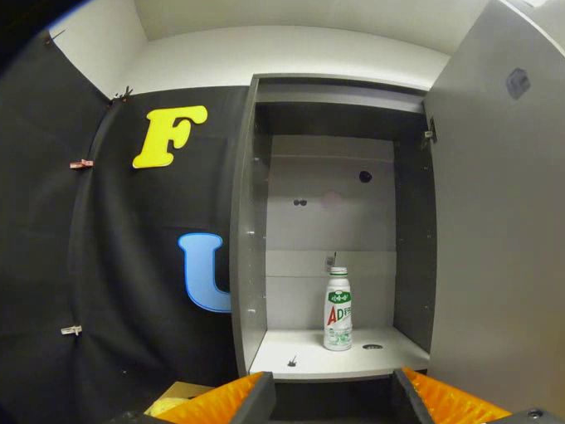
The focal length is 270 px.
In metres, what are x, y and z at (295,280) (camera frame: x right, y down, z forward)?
(0.033, 0.211, 0.707)

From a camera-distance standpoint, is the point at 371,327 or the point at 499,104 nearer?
the point at 499,104

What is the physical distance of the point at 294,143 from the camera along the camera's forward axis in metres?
0.780

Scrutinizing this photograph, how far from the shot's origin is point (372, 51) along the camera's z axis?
1128mm

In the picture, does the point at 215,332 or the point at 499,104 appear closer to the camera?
the point at 499,104

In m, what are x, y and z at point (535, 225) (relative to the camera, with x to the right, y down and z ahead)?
(0.254, 0.003, 0.179)

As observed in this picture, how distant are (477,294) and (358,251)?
0.437 m

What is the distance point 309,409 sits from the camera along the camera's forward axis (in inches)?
18.40

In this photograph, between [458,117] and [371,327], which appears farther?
[371,327]

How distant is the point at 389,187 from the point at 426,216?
0.837ft

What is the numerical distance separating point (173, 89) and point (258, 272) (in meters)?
1.052

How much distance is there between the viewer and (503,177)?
0.238m

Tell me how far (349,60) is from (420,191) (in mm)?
1029

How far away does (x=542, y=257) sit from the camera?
0.164m

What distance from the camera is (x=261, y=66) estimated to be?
1110 millimetres

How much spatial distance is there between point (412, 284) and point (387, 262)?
14.7 centimetres

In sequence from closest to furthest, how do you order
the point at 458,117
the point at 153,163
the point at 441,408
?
1. the point at 441,408
2. the point at 458,117
3. the point at 153,163

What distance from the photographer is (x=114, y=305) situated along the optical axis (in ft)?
2.808

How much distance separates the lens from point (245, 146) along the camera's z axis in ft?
1.485

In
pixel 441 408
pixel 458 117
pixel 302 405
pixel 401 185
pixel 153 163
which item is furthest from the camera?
pixel 153 163

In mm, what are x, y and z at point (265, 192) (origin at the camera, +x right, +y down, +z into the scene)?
(-47, -58, 703)

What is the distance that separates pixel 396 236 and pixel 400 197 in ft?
0.424

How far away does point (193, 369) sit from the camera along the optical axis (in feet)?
2.734
